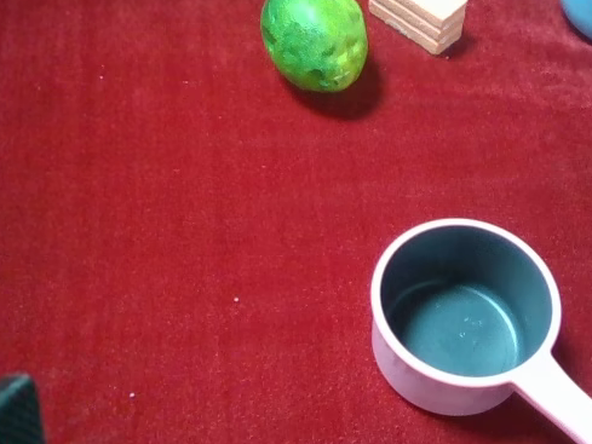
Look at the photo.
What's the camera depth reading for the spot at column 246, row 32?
51.8 cm

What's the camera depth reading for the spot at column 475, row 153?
45.5 cm

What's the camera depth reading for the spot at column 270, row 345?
38.6 cm

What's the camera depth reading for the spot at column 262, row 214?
43.3 cm

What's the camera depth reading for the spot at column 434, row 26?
48.6 cm

